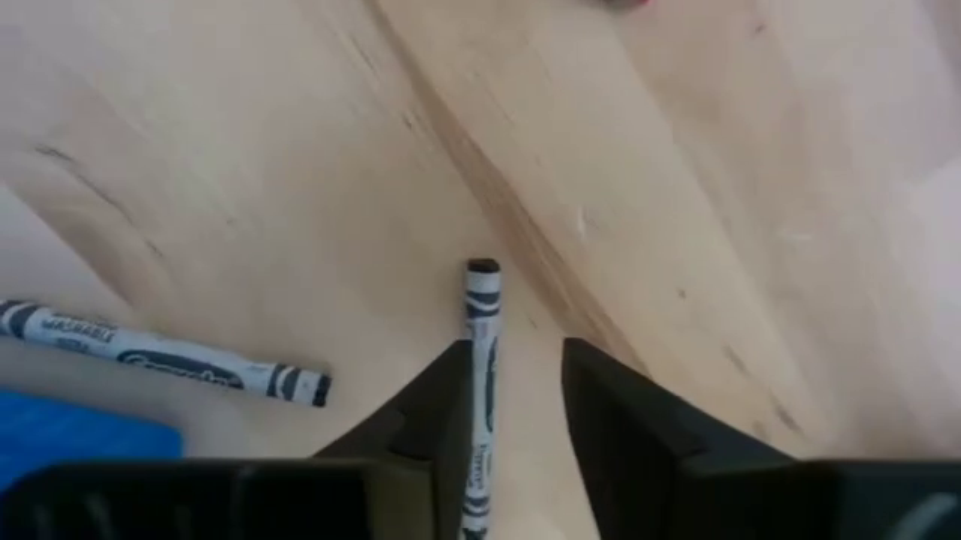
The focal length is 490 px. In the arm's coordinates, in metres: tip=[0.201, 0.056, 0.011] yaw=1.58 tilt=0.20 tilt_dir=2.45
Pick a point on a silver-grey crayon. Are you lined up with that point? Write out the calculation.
Silver-grey crayon: pixel (32, 323)
Spot straight below the gripper: (505, 322)
Offset right in the image ~ -0.115 m
Offset up in the image ~ 0.006 m
Image right, in the arm's axes = (cos(yaw), sin(yaw)) = (cos(1.58), sin(1.58)) = (-0.009, 1.000)
Image up, in the arm's axes = (-sin(yaw), cos(yaw)) = (-1.000, -0.009)
Move = offset right * image right + offset up * image up = -0.115 * (-0.009, 1.000) + 0.006 * (-1.000, -0.009) = (-0.005, -0.115) m
New position = tip + move = (0.201, 0.056) + (-0.005, -0.115) = (0.196, -0.059) m
Distance to move = sqrt((-0.005)**2 + (-0.115)**2) = 0.115 m
Lined up (within 0.02 m)? 0.115 >= 0.02, so no
